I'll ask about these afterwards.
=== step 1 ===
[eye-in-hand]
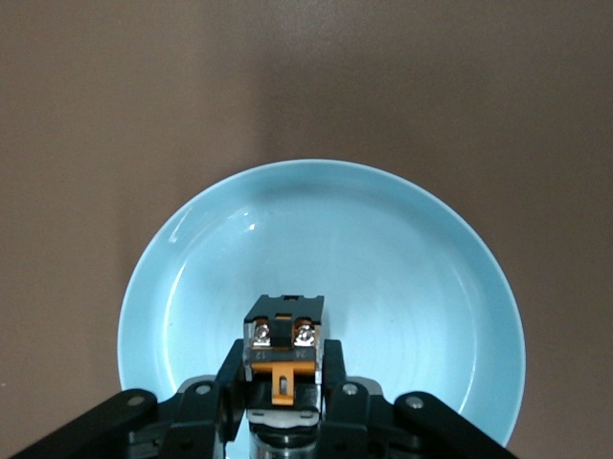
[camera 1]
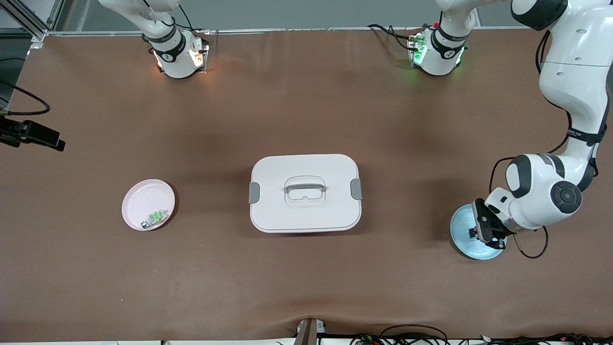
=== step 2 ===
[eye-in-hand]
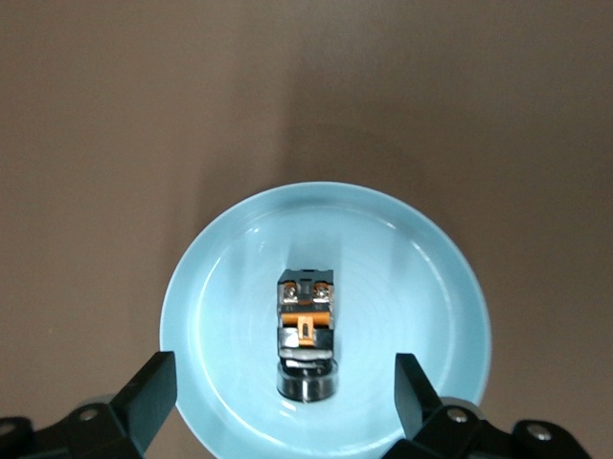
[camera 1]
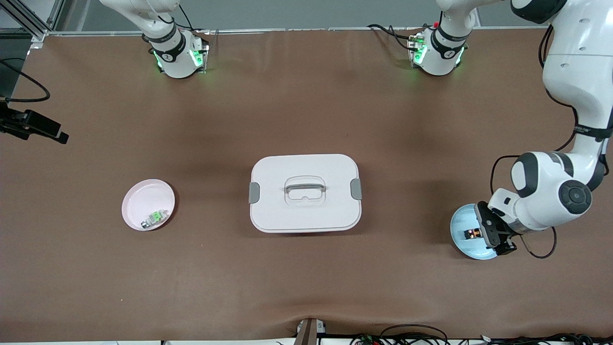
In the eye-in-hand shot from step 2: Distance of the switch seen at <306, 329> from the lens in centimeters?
The picture puts the switch seen at <306, 329> at a depth of 19.1 cm.

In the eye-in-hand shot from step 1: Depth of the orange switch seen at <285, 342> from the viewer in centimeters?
The z-distance from the camera to the orange switch seen at <285, 342> is 12.9 cm.

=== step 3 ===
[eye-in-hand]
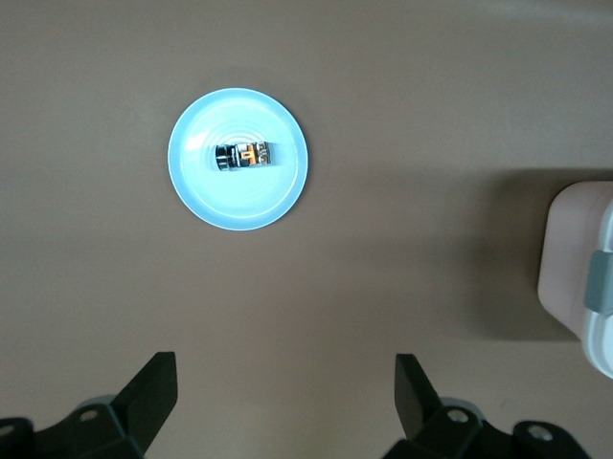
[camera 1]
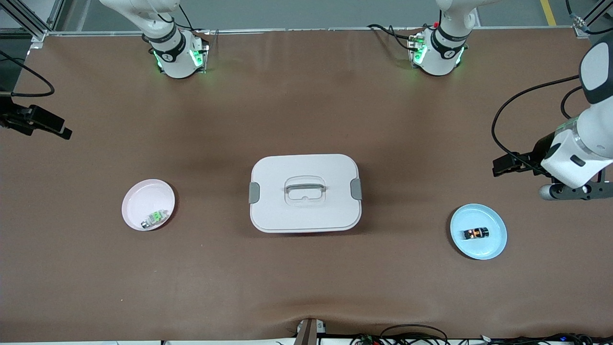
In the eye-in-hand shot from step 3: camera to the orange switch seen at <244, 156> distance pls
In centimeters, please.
Along the camera's viewing axis, the orange switch seen at <244, 156> is 47.0 cm out.

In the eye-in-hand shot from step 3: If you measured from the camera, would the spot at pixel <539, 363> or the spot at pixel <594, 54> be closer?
Comparing the spot at pixel <539, 363> with the spot at pixel <594, 54>, the nearer to the camera is the spot at pixel <594, 54>.

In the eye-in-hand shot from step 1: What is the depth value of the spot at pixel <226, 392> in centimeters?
From where the picture was taken, the spot at pixel <226, 392> is about 12.2 cm away.

